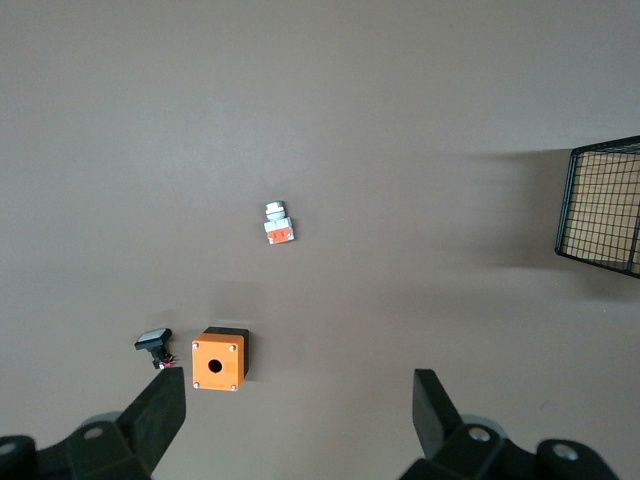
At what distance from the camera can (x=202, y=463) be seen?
2.246 feet

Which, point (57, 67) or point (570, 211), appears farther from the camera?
point (57, 67)

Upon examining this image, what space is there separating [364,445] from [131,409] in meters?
0.62

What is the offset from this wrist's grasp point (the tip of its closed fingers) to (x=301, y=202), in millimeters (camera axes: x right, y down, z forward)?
(-23, -127, 440)

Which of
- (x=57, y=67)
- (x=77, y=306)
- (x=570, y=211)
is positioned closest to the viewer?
(x=570, y=211)

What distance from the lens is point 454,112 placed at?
56.7 centimetres

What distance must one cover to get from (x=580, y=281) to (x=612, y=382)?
17.2 centimetres

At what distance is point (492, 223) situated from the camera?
58.5 cm

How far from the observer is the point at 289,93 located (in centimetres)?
58.3

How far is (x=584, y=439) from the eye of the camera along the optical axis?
0.62 meters

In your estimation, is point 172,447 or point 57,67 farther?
point 172,447

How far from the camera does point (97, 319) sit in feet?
2.17

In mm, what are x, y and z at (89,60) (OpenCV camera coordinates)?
(-365, -287, 599)

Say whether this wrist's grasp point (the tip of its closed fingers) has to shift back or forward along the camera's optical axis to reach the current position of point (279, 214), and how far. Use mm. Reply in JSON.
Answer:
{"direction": "forward", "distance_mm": 422}

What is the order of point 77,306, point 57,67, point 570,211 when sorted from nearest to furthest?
point 570,211 < point 57,67 < point 77,306

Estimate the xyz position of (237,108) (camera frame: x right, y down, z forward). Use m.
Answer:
(-0.131, -0.208, 0.592)

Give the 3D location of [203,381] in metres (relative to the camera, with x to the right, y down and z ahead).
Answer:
(-0.183, 0.210, 0.591)

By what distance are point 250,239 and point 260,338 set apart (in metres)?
0.17

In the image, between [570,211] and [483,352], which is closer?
[570,211]

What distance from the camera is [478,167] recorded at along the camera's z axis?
1.887 feet

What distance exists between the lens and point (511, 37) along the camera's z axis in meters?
0.55

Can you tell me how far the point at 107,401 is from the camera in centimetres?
68.1

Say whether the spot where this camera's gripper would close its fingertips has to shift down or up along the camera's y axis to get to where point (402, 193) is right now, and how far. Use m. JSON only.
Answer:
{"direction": "up", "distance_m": 0.140}

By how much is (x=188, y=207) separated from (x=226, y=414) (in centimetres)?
36.0

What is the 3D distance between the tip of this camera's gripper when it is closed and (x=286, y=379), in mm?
513

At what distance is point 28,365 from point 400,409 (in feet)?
2.15

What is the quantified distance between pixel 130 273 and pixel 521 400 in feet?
2.21
